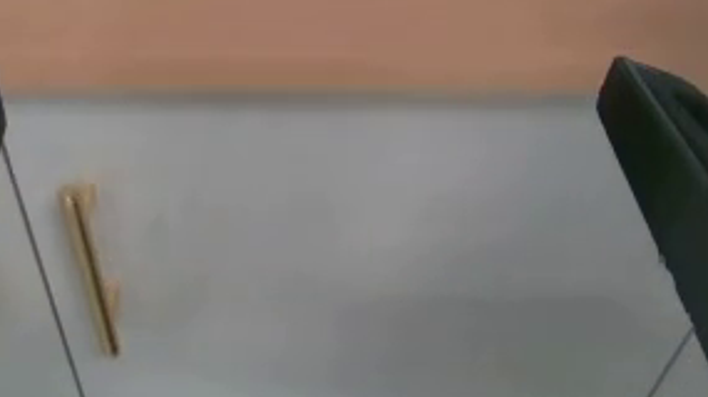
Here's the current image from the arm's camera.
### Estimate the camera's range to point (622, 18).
Approximately 38.2 cm.

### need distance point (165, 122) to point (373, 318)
roughly 22.0 cm

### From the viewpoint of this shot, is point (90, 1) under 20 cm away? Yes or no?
no

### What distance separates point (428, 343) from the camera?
Its depth is about 56.1 cm.

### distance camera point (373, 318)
53.1 cm or so.

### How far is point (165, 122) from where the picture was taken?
37.0 cm or so.

